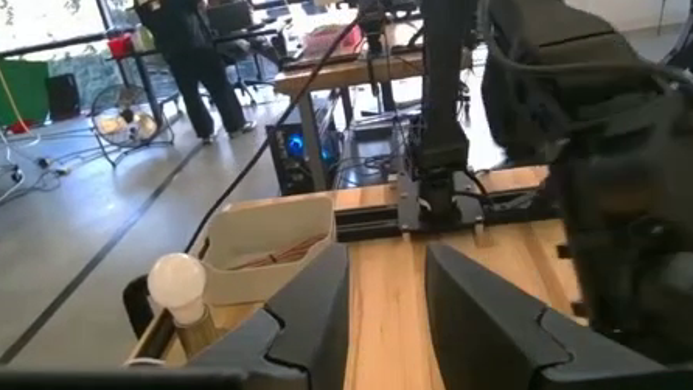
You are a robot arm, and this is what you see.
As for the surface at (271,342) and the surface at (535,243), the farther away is the surface at (535,243).
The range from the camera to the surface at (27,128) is 500 centimeters.
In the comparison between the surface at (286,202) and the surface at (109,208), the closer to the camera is the surface at (286,202).
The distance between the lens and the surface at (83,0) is 475 centimeters.
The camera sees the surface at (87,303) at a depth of 237 centimeters.
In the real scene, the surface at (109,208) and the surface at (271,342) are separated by 364 centimeters, point to point.
